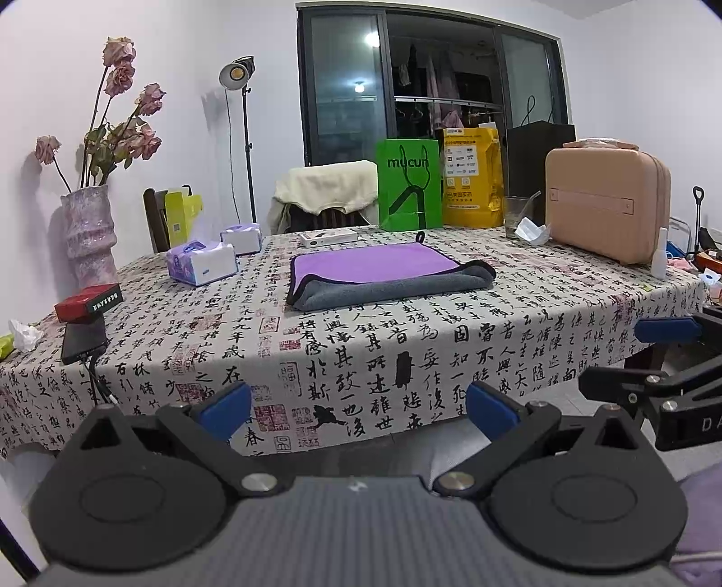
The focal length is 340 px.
Judging by eye, pixel column 525, row 199 is 0.74 meters from the camera.
From where the picture was taken, pixel column 89, row 144 is about 0.46 meters away.
Depth-wise, of pixel column 259, row 73 and pixel column 324, row 137, the nearer is pixel column 259, row 73.
Of the two, pixel column 371, row 197 and pixel column 404, row 270, the one nearest the camera is pixel column 404, row 270.
In the real scene, pixel column 371, row 197 and pixel column 525, row 199 are separated by 1.08 meters, point to point.
Pixel column 321, row 76 lies at roughly 2.06 meters from the camera.
distance from pixel column 404, row 270 to pixel column 259, row 73 is roughly 2.06 meters
